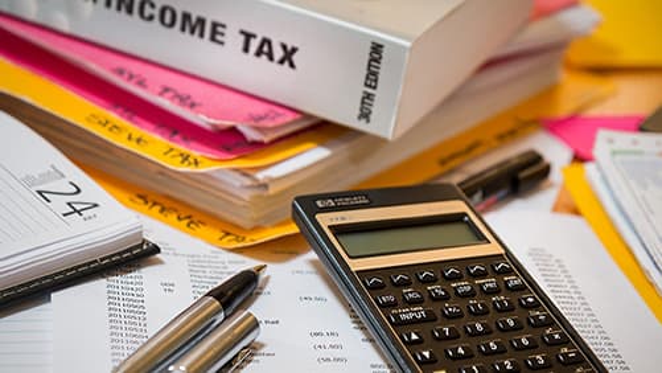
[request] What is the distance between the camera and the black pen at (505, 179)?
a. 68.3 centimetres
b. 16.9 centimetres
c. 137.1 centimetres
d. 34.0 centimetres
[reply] a
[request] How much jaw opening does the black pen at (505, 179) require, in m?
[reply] 0.016 metres.
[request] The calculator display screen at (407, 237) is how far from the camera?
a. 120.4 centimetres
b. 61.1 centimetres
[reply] b
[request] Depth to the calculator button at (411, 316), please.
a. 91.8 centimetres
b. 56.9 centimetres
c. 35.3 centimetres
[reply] b
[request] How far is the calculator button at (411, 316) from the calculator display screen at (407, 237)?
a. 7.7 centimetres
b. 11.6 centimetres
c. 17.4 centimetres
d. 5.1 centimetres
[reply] d
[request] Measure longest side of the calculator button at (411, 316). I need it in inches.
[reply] 0.7 inches.
